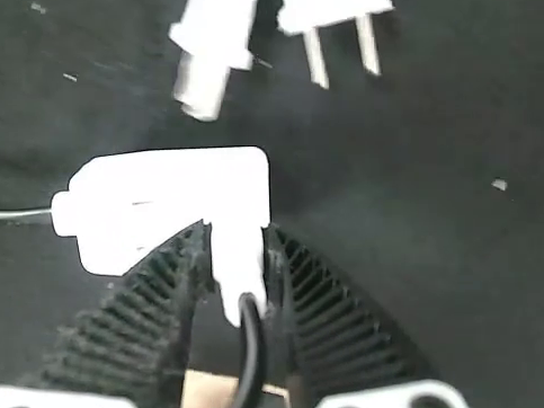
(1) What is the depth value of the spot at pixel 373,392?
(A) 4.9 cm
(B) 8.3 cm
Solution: (B) 8.3 cm
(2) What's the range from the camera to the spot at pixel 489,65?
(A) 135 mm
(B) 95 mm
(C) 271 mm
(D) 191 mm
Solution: (A) 135 mm
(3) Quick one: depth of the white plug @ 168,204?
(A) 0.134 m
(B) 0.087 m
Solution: (A) 0.134 m
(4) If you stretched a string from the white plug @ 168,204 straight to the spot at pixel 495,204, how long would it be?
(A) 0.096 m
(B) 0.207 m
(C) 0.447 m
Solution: (A) 0.096 m
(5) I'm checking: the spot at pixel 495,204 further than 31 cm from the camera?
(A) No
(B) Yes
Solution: (A) No
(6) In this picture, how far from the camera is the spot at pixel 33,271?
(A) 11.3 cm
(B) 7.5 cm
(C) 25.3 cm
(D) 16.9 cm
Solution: (D) 16.9 cm
